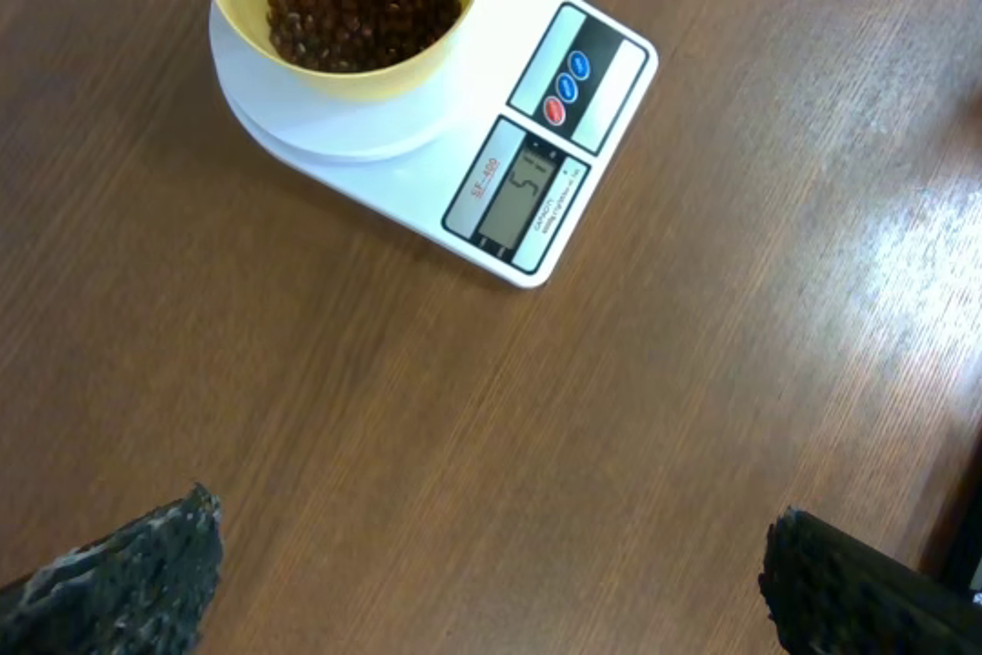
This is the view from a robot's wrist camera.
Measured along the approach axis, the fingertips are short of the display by 242 mm.
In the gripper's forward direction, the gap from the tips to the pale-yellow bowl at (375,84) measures 205 mm.
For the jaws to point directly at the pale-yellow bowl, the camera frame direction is up.
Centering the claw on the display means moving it 15 mm to the right and 10 mm up.
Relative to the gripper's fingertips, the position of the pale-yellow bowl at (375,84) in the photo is higher.
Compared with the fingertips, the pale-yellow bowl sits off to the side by 55 mm to the left.
